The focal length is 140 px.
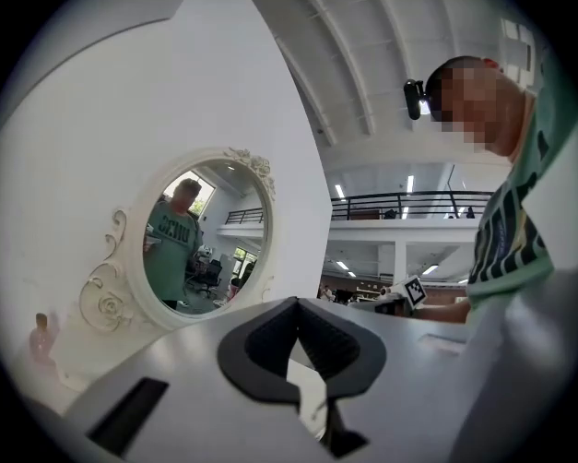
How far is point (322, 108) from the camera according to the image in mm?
3400

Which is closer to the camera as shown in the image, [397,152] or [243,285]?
[243,285]

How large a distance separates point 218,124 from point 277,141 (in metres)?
0.359

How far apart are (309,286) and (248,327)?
1042mm

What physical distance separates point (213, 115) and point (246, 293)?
71.1 cm

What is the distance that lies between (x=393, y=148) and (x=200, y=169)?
5361mm

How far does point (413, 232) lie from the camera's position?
230.2 centimetres

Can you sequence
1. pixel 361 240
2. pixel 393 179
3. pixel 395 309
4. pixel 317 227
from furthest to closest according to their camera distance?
pixel 393 179 → pixel 361 240 → pixel 317 227 → pixel 395 309

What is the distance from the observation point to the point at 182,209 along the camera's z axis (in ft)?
1.236

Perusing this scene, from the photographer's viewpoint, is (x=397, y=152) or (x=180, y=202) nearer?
(x=180, y=202)

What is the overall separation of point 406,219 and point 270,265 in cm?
319.1

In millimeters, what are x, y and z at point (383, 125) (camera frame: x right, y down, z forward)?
(2916, -3275, 3164)

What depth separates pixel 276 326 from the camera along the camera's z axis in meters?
0.076

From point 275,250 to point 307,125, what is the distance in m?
1.085

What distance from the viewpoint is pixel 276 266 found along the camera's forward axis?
2.211 feet

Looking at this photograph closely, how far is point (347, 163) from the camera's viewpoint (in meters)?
4.282

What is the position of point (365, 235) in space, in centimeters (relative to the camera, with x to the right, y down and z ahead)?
(165.1, 9.1, 277.8)

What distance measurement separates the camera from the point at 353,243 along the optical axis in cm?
302.1

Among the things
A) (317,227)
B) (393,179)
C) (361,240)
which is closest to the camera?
(317,227)

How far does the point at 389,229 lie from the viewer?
8.439 feet

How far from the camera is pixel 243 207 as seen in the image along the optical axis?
1.917ft

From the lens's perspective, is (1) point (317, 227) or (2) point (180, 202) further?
(1) point (317, 227)

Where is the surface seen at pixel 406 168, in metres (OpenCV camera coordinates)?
(3.975, -2.141, 3.603)
